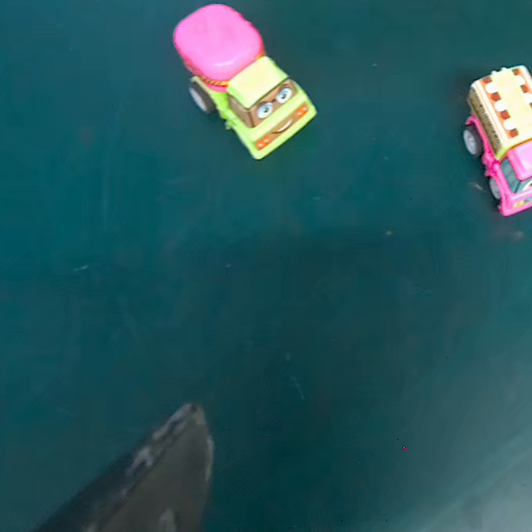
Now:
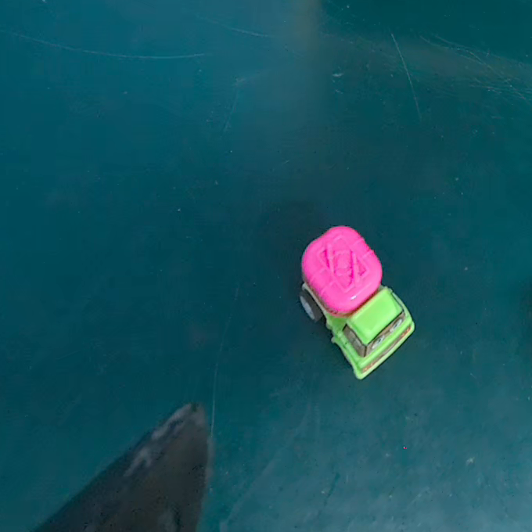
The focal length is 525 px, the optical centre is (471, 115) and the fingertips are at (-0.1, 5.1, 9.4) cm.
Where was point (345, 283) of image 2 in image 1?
[217, 48]
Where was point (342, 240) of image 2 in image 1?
[215, 13]
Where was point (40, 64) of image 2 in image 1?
out of view
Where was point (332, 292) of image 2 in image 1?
[204, 58]
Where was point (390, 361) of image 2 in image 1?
[292, 143]
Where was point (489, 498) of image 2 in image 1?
[409, 266]
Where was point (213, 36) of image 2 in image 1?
out of view
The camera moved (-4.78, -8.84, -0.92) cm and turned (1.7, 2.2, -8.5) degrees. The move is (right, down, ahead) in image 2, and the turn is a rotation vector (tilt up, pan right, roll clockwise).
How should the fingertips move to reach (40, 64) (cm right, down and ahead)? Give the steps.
Same point in image 1: out of view, so can't triangulate
Depth by eye ≈ 22.0 cm
Right of the camera = (x - centre x) × depth / focal length = (40 - 471) × 22.0 / 525 = -18.1 cm
Down from the camera = (y - centre y) × depth / focal length = (64 - 115) × 22.0 / 525 = -2.1 cm
From the fingertips = (right, down, depth) - fingertips = (-18.1, -2.1, 22.0) - (-0.1, 5.1, 9.4) = (-18.0, -7.2, 12.6) cm
Between the fingers? no
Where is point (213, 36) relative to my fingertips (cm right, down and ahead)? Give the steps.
Same point in image 1: out of view, so can't triangulate
Depth by eye ≈ 25.0 cm
Right of the camera ≈ -12.3 cm
Down from the camera ≈ -3.5 cm
From the fingertips = (right, down, depth) - fingertips = (-12.3, -3.5, 25.0) - (-0.1, 5.1, 9.4) = (-12.2, -8.6, 15.6) cm
Between the fingers? no
